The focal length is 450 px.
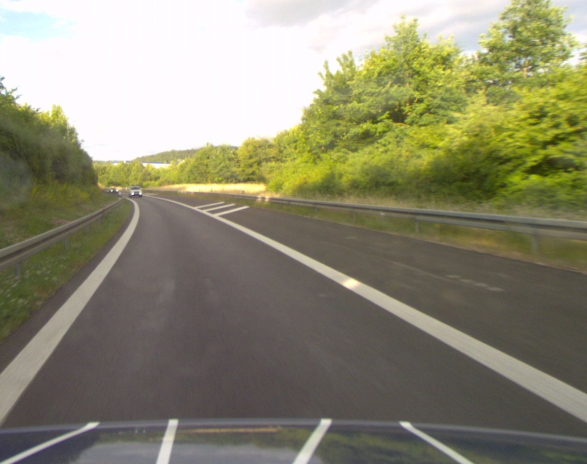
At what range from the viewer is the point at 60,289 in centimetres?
698

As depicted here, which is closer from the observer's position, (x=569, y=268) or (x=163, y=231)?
(x=569, y=268)

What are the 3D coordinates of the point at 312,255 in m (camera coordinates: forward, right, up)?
(10.78, 0.28, -0.50)

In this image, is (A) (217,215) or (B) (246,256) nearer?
(B) (246,256)

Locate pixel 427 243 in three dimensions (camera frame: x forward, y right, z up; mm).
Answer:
(12405, 3033, -215)

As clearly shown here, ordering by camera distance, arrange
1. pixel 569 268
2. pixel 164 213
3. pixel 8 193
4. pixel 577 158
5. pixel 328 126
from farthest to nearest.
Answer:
pixel 328 126, pixel 164 213, pixel 8 193, pixel 577 158, pixel 569 268

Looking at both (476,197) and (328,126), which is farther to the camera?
(328,126)

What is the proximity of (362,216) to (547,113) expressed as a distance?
6.04 m

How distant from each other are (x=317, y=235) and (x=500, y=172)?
6.37 m

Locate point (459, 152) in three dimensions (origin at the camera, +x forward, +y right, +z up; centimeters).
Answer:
(2032, 624, 328)

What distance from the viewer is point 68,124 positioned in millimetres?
50866

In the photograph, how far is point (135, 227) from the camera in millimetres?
17925

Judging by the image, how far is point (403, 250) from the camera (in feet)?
37.5

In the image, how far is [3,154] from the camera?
18.2m

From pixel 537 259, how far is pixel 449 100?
1979cm

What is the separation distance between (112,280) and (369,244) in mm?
6931

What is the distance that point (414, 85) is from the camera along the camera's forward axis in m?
29.3

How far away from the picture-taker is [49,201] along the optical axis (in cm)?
1931

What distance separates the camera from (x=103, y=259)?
33.6 ft

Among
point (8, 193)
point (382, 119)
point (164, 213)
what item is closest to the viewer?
point (8, 193)

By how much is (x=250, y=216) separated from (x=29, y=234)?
37.6ft

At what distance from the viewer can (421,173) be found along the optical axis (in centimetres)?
2124

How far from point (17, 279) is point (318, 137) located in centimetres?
3039
